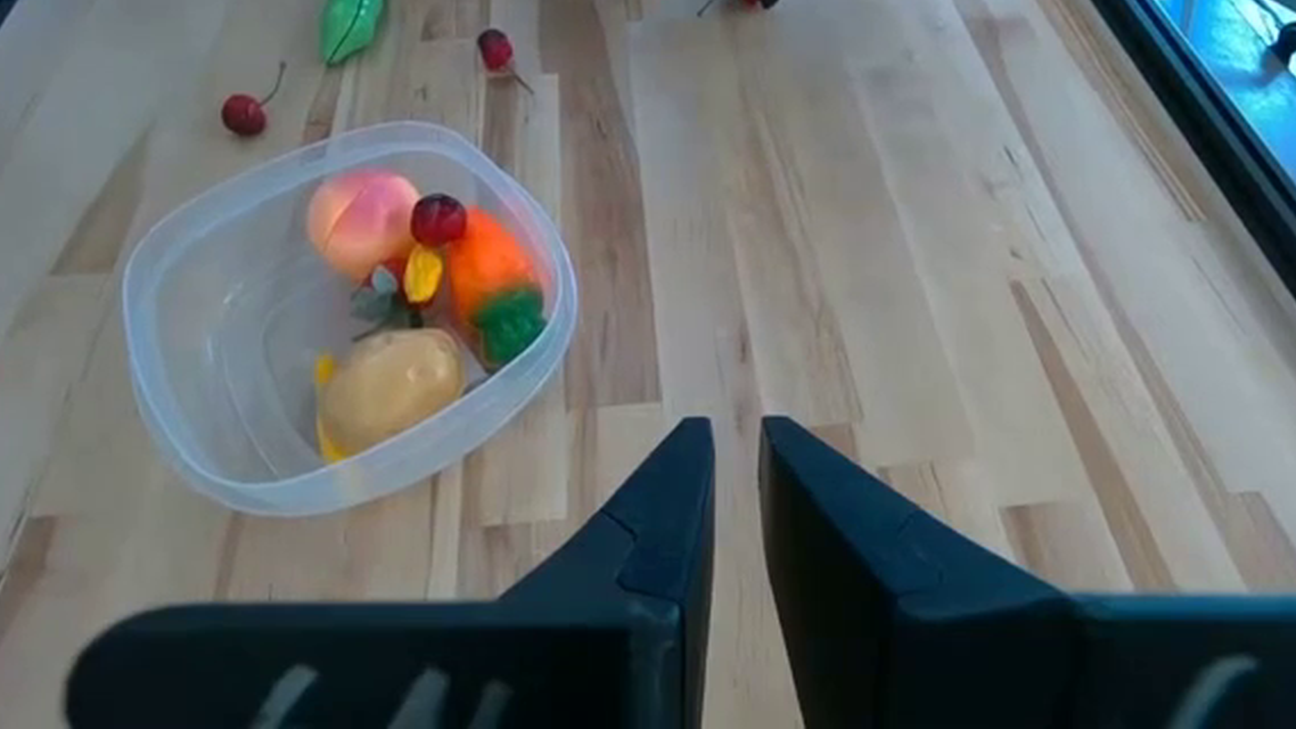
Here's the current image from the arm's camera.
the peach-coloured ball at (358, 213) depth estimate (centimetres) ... 33
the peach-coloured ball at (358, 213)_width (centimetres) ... 4
